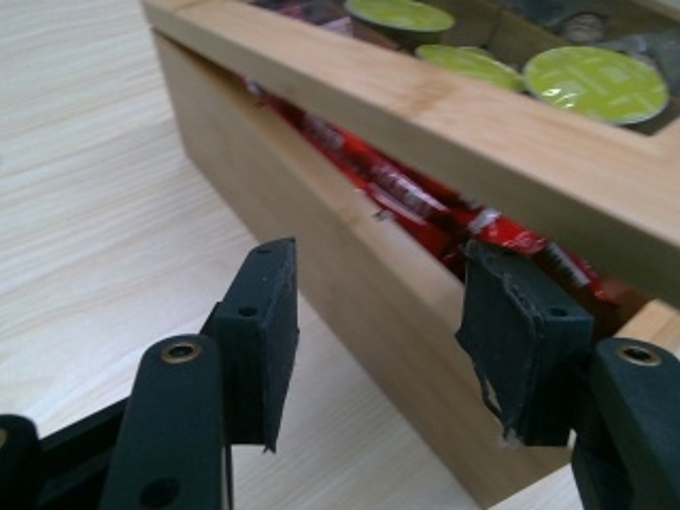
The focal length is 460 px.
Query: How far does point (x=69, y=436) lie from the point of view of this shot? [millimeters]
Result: 63
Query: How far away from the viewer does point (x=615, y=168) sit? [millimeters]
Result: 80
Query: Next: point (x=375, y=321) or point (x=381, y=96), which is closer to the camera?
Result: point (x=381, y=96)
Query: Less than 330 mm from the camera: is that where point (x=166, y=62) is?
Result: Yep
